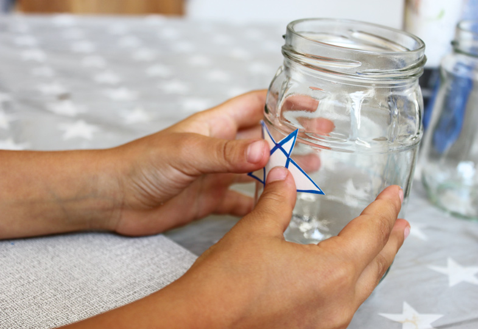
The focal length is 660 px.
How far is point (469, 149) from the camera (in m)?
0.441
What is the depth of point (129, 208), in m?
0.386
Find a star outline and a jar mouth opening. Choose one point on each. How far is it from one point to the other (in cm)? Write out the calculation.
Star outline: pixel (288, 160), depth ~ 33.4 cm
Jar mouth opening: pixel (354, 49), depth ~ 31.5 cm
Offset across the image ~ 6.0 cm
Depth offset = 33.4 - 31.5 = 1.9 cm
Distance = sqrt(offset across the image**2 + depth offset**2) = sqrt(6.0**2 + 1.9**2) = 6.3 cm
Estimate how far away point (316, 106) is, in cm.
33.4
